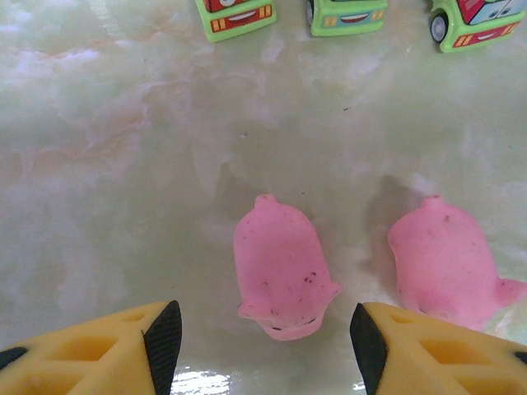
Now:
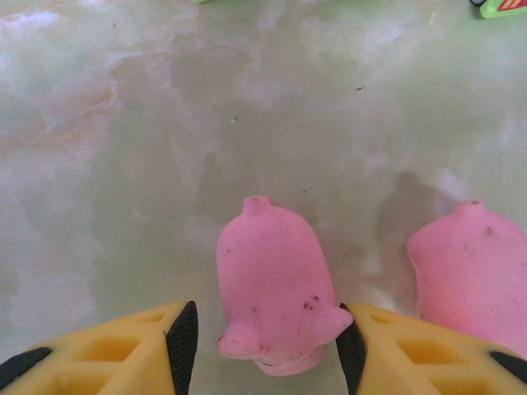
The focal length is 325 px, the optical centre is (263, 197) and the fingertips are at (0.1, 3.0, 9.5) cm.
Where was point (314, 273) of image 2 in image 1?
[312, 254]
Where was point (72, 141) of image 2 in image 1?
[110, 154]
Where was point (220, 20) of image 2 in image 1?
[231, 55]
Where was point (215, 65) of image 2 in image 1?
[228, 91]
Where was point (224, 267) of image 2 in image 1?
[240, 251]
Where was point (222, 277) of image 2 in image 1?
[239, 259]
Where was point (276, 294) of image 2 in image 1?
[283, 271]
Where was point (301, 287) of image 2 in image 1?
[302, 265]
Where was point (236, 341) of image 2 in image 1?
[252, 306]
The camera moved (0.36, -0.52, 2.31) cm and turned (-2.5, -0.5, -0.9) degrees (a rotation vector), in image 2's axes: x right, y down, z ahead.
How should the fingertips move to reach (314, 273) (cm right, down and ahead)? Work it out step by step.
Match in image 1: (312, 254)
Lens distortion: small
Without the rotation = (312, 254) rotated by (2.5, 0.5, 0.9) degrees = (314, 240)
Disparity in y = 240 - 273 = -33 px
Pixels from centre = 240 - 197 = 43 px
Depth = (focal length * move down - pixels from centre * move ahead) / disparity = (325 * (-0.52) - 43 * 2.31) / (-33) = (-169 - 99.33) / (-33) = -268.33 / (-33) = 8.1 cm
Right of the camera = (x - centre x) * depth / focal length = (314 - 263) * 8.1 / 325 = 1.3 cm
Down from the camera = (y - centre y) * depth / focal length = (273 - 197) * 8.1 / 325 = 1.9 cm
Offset = (right, down, depth) - fingertips = (1.3, 1.9, 8.1) - (0.1, 3.0, 9.5) = (1.2, -1.1, -1.4) cm
Would closing now pinch that exact spot? maybe
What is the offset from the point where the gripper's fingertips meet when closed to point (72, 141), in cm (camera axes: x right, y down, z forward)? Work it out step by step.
Match in image 1: (110, 154)
Lens distortion: small
Without the rotation = (110, 154) rotated by (2.5, 0.5, 0.9) degrees = (113, 137)
Disparity in x = 113 - 72 = 41 px
Pixels from centre = 113 - 263 = -150 px
Depth = (focal length * move right - pixels from centre * move ahead) / disparity = (325 * 0.36 - (-150) * 2.31) / 41 = (117 - (-346.5)) / 41 = 463.5 / 41 = 11.3 cm
Right of the camera = (x - centre x) * depth / focal length = (72 - 263) * 11.3 / 325 = -6.6 cm
Down from the camera = (y - centre y) * depth / focal length = (141 - 197) * 11.3 / 325 = -1.9 cm
Offset = (right, down, depth) - fingertips = (-6.6, -1.9, 11.3) - (0.1, 3.0, 9.5) = (-6.7, -4.9, 1.8) cm
Would closing now pinch that exact spot? no
